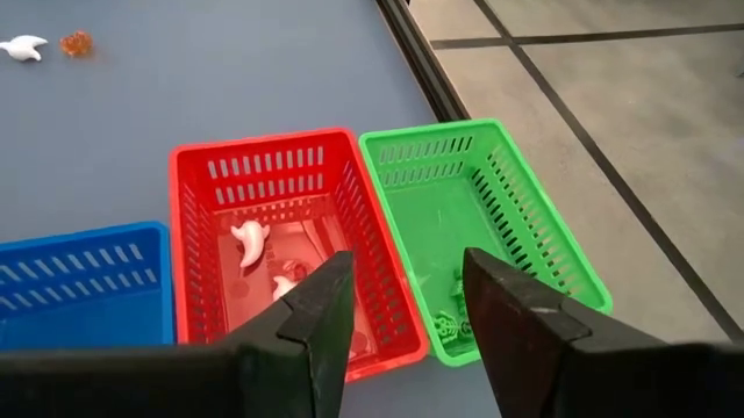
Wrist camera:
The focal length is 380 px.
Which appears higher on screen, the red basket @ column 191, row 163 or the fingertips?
the red basket @ column 191, row 163

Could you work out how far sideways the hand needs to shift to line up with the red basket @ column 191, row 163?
11.9 cm left

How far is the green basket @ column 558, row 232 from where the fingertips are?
about 17.2 cm

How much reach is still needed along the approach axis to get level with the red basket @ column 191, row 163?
about 12.9 cm

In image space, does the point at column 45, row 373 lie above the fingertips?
no

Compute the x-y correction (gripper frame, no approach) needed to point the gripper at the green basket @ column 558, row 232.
11.0 cm right, 4.3 cm down

